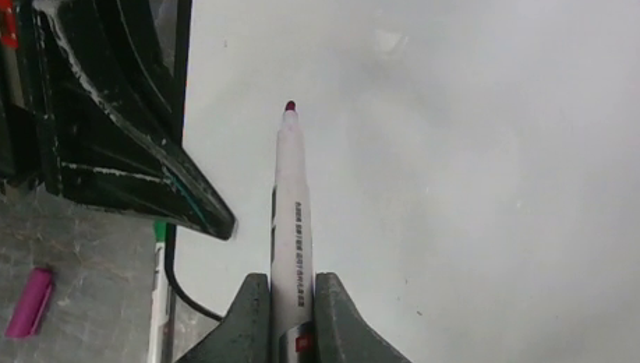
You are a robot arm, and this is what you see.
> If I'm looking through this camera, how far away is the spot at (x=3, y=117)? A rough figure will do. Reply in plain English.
I'd estimate 0.24m.
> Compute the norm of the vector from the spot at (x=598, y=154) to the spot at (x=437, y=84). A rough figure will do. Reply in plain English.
~0.06m
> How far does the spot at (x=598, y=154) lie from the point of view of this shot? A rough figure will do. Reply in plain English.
I'd say 0.20m.
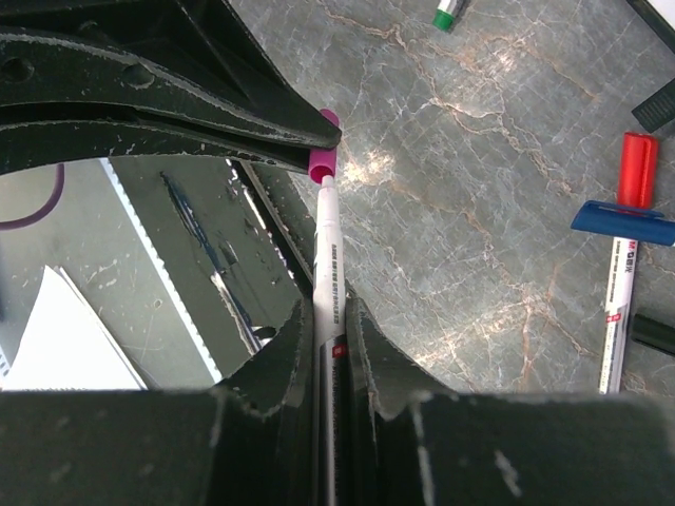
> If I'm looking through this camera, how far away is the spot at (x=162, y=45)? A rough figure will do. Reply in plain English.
I'd estimate 0.17m.
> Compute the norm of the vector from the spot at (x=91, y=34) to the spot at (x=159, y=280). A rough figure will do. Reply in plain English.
~0.29m
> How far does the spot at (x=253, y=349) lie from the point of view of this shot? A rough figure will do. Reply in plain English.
I'd say 0.35m.
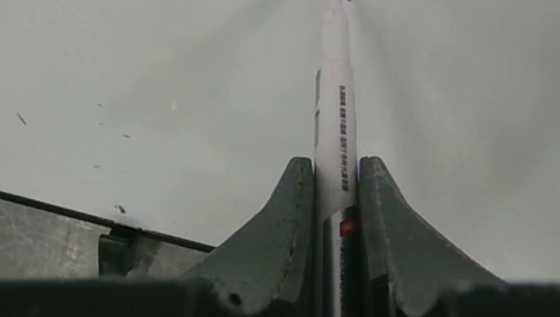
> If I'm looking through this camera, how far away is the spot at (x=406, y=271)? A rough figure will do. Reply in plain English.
I'd estimate 0.08m.
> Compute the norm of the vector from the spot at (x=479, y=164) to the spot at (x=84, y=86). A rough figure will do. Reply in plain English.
~0.16m
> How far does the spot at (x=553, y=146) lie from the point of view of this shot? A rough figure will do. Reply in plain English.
I'd say 0.22m.
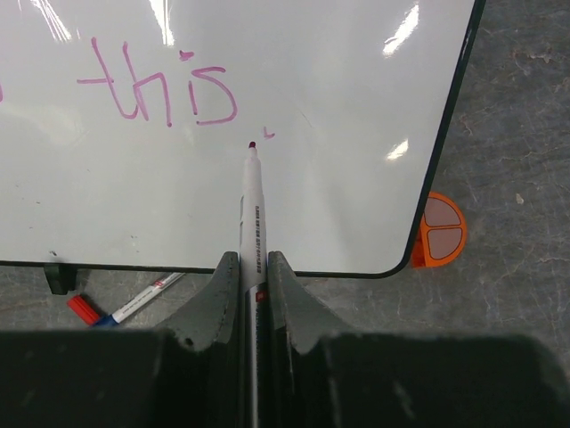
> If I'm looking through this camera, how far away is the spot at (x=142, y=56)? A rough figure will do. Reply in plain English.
I'd estimate 0.22m.
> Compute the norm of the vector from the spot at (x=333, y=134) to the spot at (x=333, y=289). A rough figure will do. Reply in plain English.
~0.15m
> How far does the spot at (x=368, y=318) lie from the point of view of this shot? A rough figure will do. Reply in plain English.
I'd say 0.34m.
